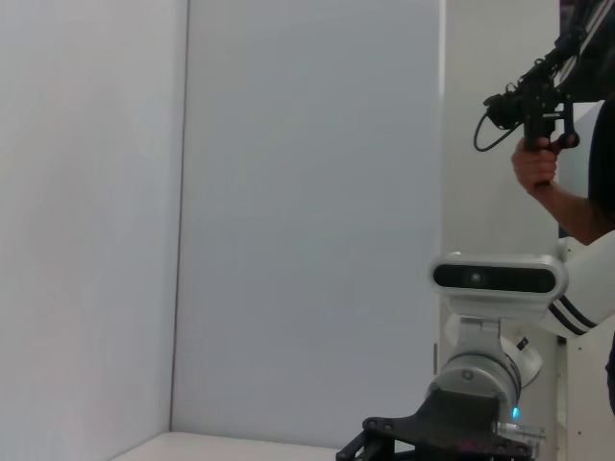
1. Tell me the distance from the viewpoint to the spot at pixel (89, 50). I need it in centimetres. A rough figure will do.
67 centimetres
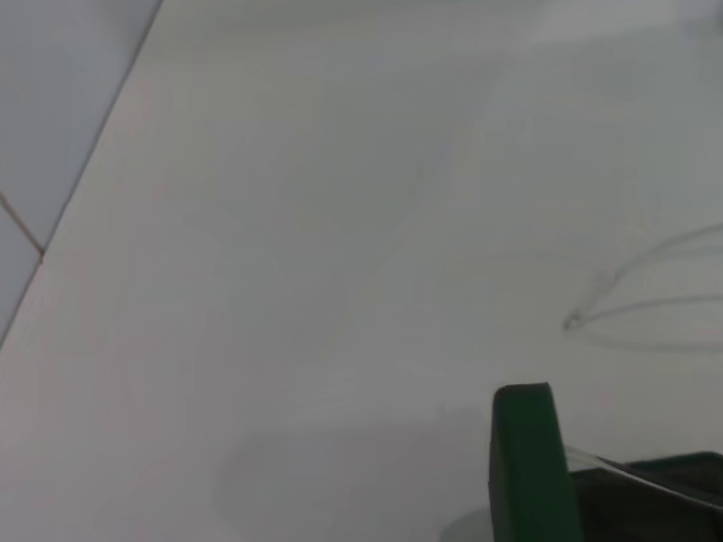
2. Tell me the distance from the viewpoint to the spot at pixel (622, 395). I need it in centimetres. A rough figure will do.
30 centimetres
